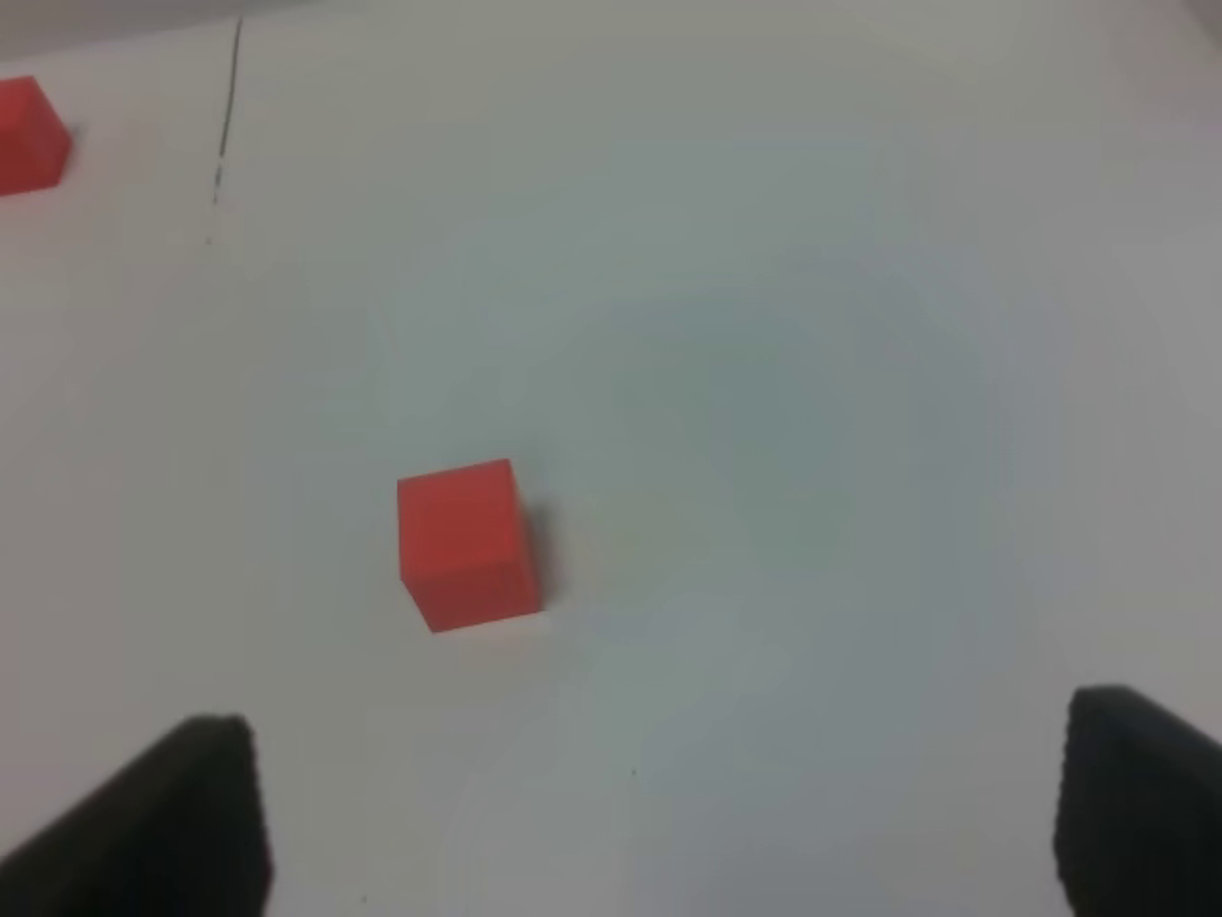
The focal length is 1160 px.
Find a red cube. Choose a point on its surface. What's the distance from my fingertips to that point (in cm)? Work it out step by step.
Where the fingertips would meet: pixel (639, 749), depth ≈ 12.0 cm
Red cube: pixel (464, 543), depth ≈ 37.3 cm
Ahead = object depth − fingertip depth = 37.3 − 12.0 = 25.3 cm
Right of the fingertips ≈ -5.1 cm
Down from the fingertips ≈ -0.3 cm
Straight-line distance = √(ahead² + right² + down²) = √(25.3² + (-5.1)² + (-0.3)²) = 25.8 cm
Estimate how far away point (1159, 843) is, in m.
0.099
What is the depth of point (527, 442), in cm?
45.6
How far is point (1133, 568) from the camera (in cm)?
39.2
